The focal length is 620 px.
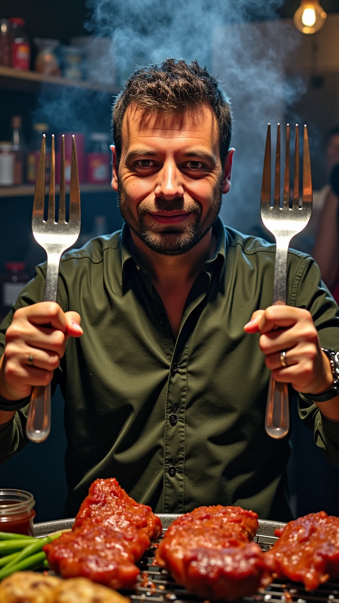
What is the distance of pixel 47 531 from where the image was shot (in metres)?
1.21

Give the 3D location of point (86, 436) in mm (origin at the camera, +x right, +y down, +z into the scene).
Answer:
(-222, 360, 1658)

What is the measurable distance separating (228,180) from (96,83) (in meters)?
2.24

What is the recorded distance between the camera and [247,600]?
2.97ft

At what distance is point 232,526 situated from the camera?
1053 mm

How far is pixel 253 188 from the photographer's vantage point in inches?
157

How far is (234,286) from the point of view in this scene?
176cm

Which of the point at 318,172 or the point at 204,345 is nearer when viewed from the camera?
the point at 204,345

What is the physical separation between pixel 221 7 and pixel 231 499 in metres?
3.22

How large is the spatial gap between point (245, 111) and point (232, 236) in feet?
7.43

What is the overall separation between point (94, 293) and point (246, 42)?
272 cm

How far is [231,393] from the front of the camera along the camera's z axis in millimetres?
1625

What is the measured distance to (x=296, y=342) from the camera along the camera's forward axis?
111cm

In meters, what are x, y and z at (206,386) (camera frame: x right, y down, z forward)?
(0.10, 0.22, 1.62)

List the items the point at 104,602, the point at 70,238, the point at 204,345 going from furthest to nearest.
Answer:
1. the point at 204,345
2. the point at 70,238
3. the point at 104,602

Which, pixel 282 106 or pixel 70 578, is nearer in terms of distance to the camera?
pixel 70 578

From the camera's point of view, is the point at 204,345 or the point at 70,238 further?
the point at 204,345

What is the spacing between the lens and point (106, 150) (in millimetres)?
3857

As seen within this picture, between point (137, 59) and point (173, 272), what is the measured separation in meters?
2.50

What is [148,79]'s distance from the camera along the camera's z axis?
166cm

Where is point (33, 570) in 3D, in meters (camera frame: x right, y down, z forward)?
(-0.22, 0.44, 1.01)

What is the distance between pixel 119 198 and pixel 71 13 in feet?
9.06

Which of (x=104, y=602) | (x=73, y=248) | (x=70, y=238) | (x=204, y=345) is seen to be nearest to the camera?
(x=104, y=602)
